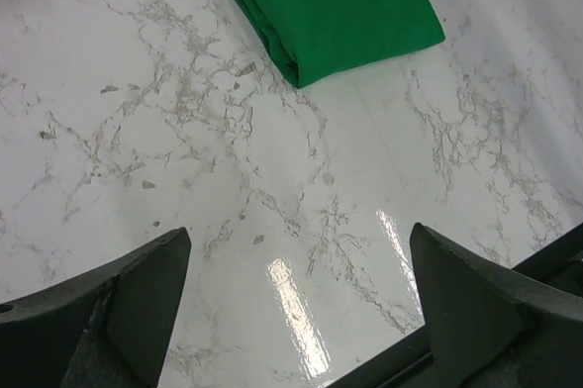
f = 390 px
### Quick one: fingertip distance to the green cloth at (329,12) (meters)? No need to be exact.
0.30 m

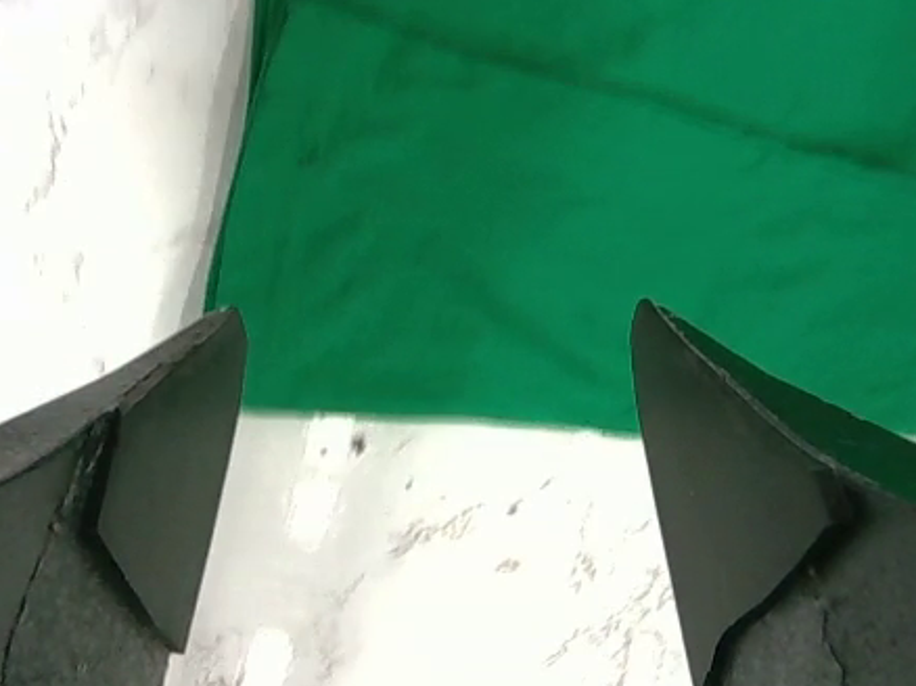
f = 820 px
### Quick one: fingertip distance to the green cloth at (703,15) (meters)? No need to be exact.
0.19 m

